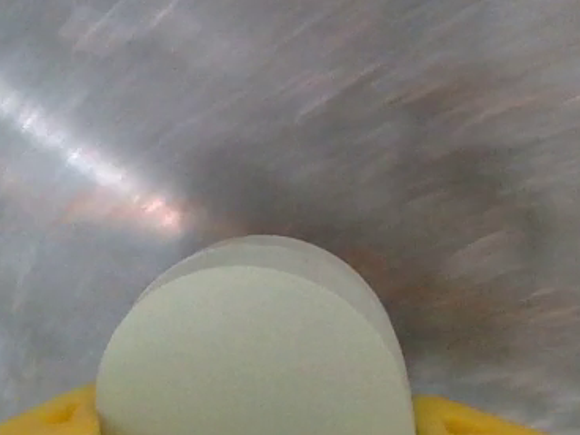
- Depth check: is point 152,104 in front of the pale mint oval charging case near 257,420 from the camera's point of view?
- No.
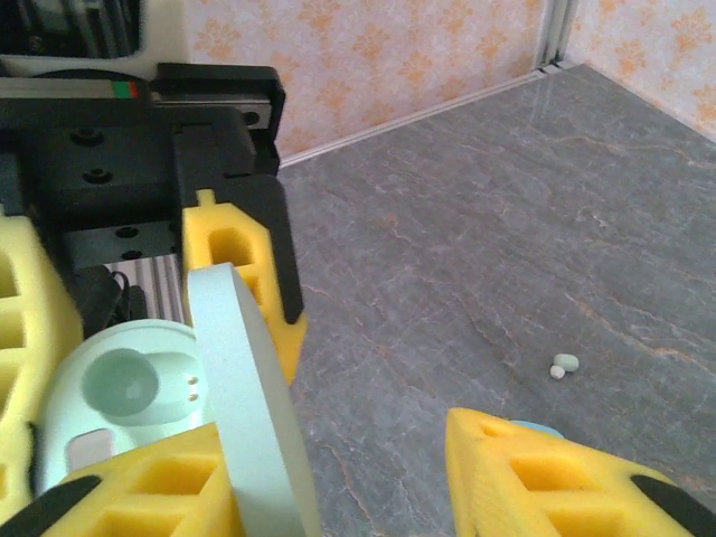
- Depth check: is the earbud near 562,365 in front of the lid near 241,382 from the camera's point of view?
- No.
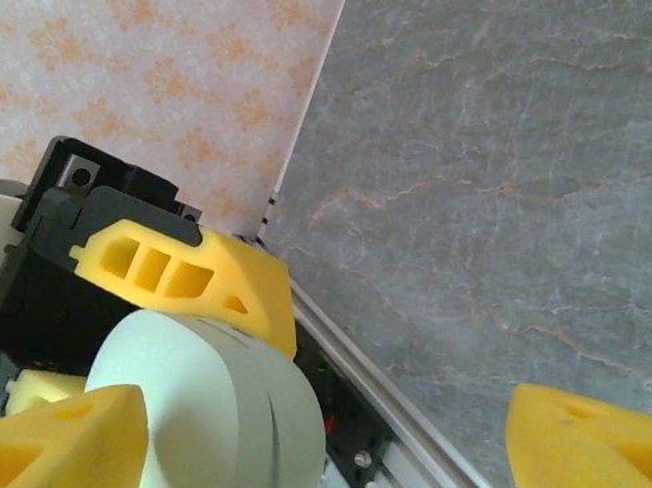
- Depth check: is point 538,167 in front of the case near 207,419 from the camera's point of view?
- No.
